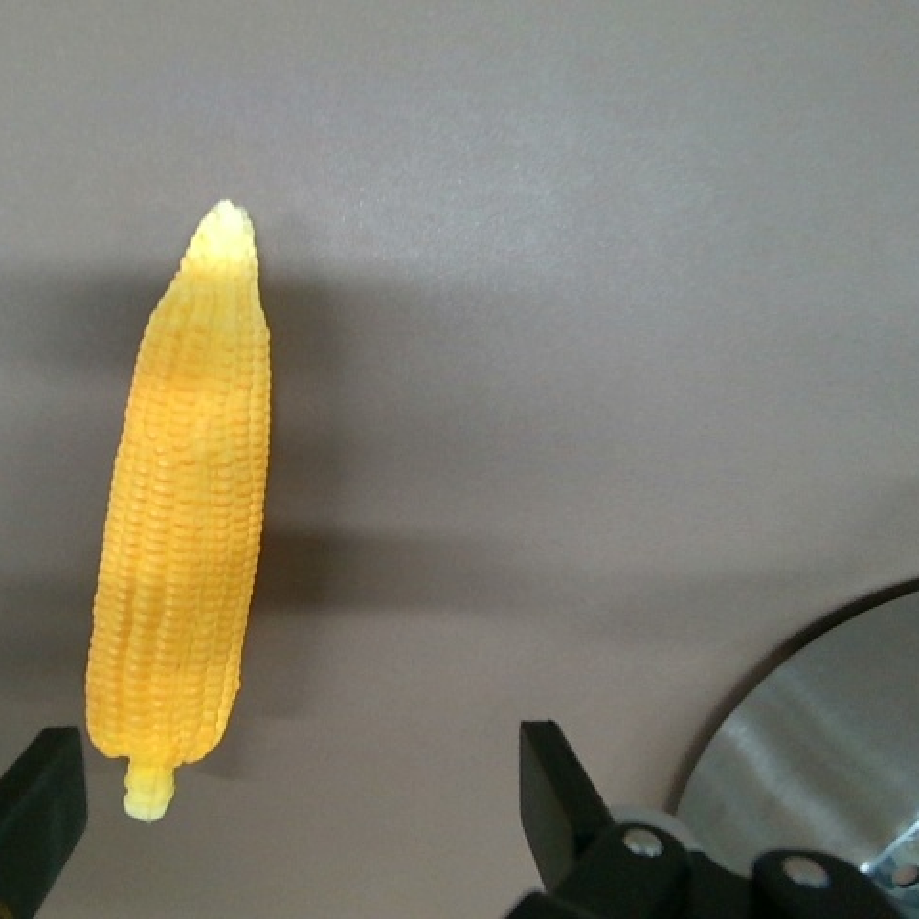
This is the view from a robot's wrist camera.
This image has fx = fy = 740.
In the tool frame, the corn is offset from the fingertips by 4 cm left, 4 cm up and 6 cm forward.
